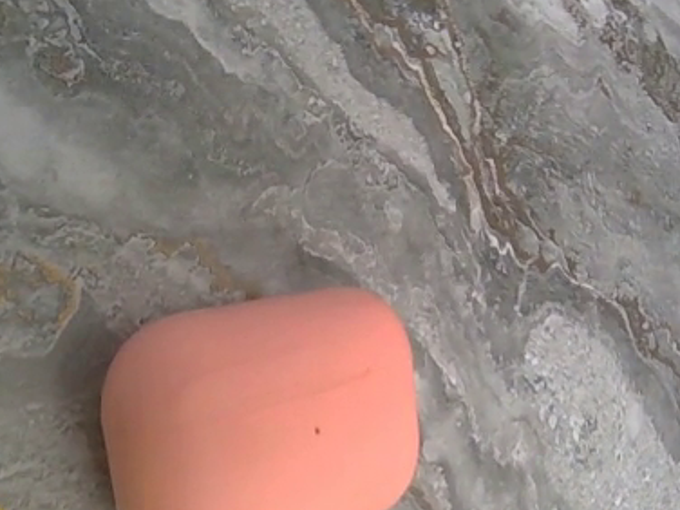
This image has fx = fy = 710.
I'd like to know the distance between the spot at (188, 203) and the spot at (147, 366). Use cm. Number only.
3.5
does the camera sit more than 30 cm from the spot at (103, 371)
No.
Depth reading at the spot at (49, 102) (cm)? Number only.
11.4
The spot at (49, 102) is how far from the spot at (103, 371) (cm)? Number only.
4.4
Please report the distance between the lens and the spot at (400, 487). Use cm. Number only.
13.3
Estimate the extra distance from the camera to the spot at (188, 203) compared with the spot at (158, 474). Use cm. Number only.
2.4
